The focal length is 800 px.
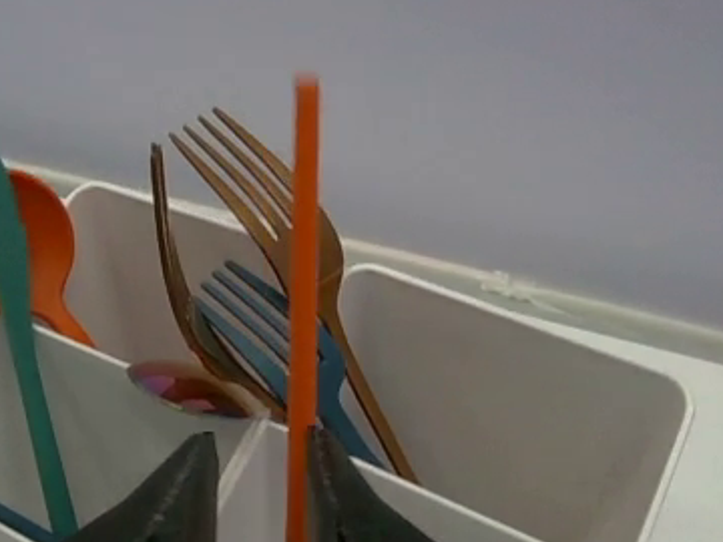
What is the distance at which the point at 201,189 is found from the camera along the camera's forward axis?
504mm

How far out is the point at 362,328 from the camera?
0.742 feet

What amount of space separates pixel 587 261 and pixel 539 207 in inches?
1.60

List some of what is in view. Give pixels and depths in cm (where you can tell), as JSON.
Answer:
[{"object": "orange spoon", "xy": [49, 243], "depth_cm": 23.9}, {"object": "blue fork", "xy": [258, 320], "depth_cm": 20.6}, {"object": "teal knife", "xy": [13, 312], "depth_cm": 22.7}, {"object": "orange stick", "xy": [300, 304]}]

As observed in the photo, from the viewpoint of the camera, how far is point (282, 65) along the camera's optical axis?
43.7 centimetres

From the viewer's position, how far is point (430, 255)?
1.558 ft

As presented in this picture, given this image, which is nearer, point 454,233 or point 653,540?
point 653,540

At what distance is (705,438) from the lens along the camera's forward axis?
14.28 inches

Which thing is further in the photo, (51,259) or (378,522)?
(51,259)

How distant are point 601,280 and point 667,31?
0.135 meters

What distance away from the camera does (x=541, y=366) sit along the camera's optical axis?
21.3cm

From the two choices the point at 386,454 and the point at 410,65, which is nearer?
the point at 386,454

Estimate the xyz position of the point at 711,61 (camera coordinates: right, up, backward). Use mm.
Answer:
(150, 89, -365)

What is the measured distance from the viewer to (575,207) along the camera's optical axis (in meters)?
0.428

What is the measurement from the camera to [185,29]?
17.40 inches

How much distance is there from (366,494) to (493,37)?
1.050 feet

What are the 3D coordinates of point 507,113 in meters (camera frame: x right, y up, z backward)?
(0.071, 0.077, -0.410)

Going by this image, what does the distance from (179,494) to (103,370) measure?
0.126 m
